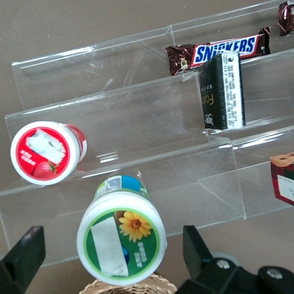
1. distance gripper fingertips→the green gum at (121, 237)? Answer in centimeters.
Roughly 1.6 cm.
